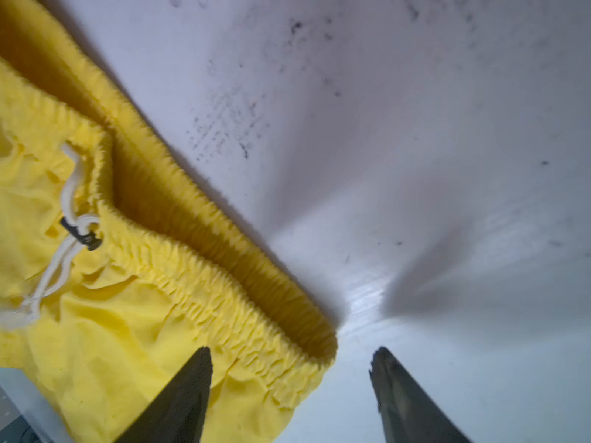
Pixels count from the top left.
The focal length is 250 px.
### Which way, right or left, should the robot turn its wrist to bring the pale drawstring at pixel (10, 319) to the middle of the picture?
left

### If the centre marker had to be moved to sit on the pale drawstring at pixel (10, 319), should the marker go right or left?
left

